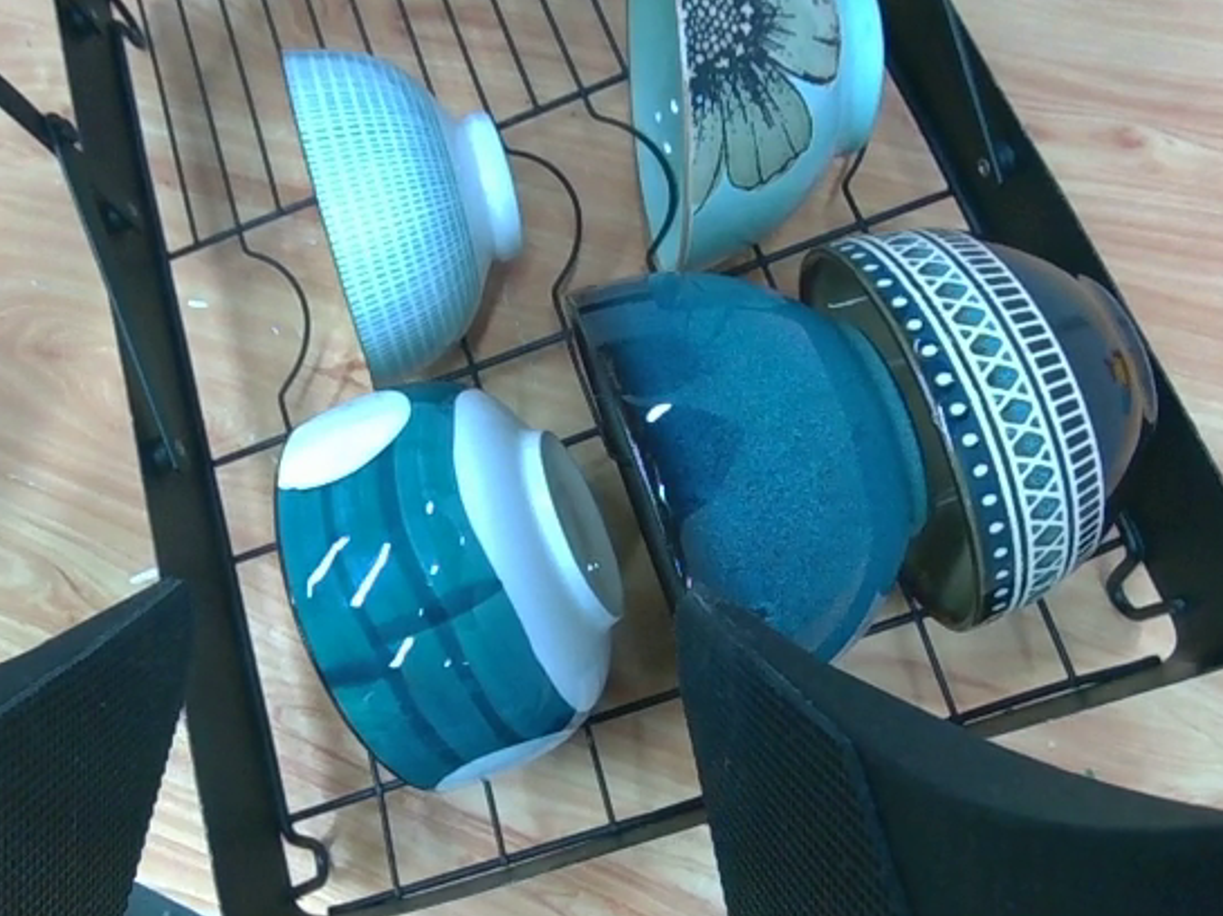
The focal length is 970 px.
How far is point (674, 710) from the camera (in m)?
0.322
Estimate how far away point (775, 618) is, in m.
0.214
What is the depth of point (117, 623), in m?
0.121
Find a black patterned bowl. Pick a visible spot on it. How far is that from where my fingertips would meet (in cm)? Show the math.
Where the fingertips would meet: pixel (431, 604), depth ≈ 14.9 cm
Black patterned bowl: pixel (1010, 346), depth ≈ 21.6 cm
Ahead = object depth - fingertip depth = 21.6 - 14.9 = 6.7 cm
Right of the fingertips ≈ 12.8 cm
Down from the fingertips ≈ -4.9 cm
Straight-line distance = √(ahead² + right² + down²) = √(6.7² + 12.8² + (-4.9)²) = 15.3 cm
